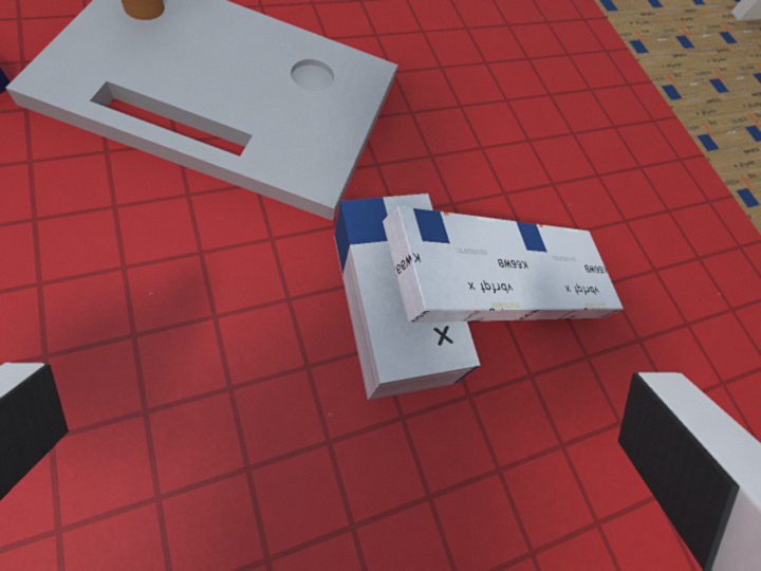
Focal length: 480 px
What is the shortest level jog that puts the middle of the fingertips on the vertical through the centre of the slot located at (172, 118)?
7 inches.
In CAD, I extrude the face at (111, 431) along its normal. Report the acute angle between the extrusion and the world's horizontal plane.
90°.
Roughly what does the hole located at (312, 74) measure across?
1 inch.
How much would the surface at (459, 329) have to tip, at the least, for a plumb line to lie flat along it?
90°.
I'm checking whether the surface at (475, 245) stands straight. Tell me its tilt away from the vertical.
71°.
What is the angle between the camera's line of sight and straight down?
27°.
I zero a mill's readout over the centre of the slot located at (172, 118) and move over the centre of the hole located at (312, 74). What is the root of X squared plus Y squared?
3 inches.
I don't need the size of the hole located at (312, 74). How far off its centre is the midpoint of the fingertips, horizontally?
7 inches.
